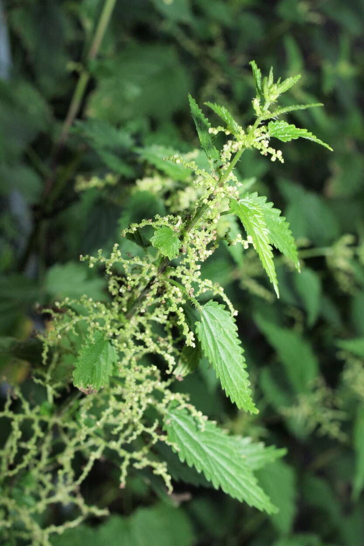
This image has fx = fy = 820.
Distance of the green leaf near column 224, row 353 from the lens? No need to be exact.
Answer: Approx. 285 millimetres
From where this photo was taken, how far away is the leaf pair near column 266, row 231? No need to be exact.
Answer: Approx. 280 millimetres
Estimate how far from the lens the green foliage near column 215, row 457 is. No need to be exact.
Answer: Approx. 318 millimetres
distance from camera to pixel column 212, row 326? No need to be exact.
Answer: Approx. 289 millimetres
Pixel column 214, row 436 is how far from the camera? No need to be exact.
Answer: Approx. 323 millimetres
